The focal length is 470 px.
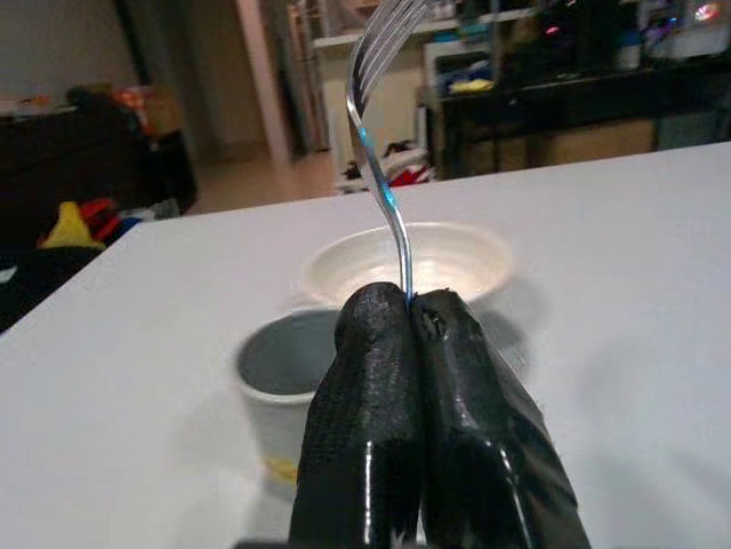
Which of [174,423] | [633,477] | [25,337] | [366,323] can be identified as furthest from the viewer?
[25,337]

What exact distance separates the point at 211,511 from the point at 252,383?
7.9 cm

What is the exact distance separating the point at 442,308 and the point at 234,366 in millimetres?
175

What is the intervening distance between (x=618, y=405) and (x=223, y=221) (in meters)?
0.649

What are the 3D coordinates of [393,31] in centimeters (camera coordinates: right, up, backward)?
(0.5, 5.3, -10.0)

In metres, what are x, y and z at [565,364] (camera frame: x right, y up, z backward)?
(0.139, -0.063, -0.327)

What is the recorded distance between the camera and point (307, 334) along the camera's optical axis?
26.6 cm

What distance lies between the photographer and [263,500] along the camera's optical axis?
0.838ft

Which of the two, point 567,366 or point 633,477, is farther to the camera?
point 567,366

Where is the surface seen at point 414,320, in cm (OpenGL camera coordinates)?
(0.8, -0.8, -8.3)

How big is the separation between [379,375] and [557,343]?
31.7cm

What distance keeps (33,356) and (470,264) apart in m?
0.410

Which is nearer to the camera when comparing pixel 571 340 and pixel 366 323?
pixel 366 323

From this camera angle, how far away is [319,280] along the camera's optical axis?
0.386 metres

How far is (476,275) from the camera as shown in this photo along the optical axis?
35.7 centimetres

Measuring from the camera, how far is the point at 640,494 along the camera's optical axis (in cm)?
23.2

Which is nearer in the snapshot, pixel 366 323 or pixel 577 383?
pixel 366 323

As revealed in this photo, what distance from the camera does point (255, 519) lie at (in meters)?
0.246

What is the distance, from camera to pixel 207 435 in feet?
0.999

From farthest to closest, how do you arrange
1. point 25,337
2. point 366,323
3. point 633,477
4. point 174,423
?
point 25,337, point 174,423, point 633,477, point 366,323

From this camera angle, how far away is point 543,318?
378mm

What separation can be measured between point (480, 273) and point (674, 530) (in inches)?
7.54

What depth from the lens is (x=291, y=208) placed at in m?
0.779
